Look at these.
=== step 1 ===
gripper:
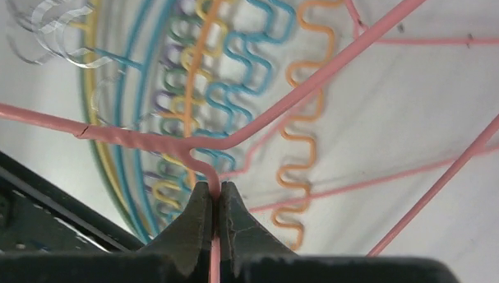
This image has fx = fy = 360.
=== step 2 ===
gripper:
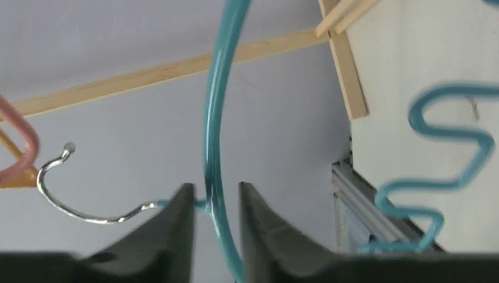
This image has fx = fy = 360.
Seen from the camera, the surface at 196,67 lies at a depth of 50.2 cm.
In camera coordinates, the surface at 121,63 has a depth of 54.5 cm.
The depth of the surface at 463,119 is 36.9 cm.
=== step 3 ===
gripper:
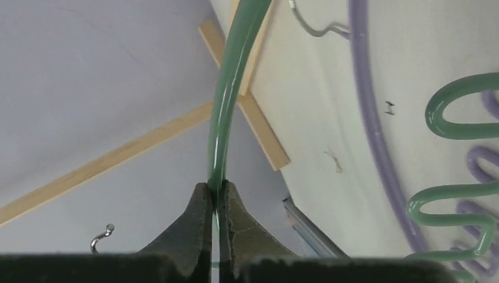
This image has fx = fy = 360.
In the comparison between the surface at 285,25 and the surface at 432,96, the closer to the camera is the surface at 432,96.
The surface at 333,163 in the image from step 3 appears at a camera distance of 40.6 cm.
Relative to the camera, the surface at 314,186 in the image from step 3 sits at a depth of 51.2 cm.
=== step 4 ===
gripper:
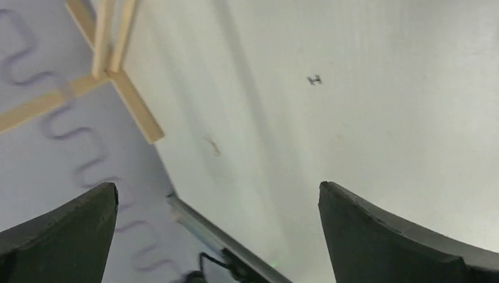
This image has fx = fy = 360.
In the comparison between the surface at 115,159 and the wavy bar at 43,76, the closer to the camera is the wavy bar at 43,76.
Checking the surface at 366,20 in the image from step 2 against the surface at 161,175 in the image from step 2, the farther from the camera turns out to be the surface at 161,175 in the image from step 2.
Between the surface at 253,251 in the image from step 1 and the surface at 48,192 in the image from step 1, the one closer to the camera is the surface at 253,251 in the image from step 1.
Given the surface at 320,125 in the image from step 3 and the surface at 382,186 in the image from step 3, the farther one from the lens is the surface at 320,125 in the image from step 3.
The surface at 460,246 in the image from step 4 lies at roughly 8.6 cm from the camera.
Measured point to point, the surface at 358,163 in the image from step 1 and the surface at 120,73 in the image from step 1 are 24.9 cm apart.
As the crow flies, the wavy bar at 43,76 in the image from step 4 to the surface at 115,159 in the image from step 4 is 20.5 cm.
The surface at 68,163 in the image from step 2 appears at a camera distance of 58.7 cm.
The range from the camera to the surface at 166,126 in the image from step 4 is 54.6 cm.
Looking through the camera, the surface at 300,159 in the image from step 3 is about 50.9 cm away.
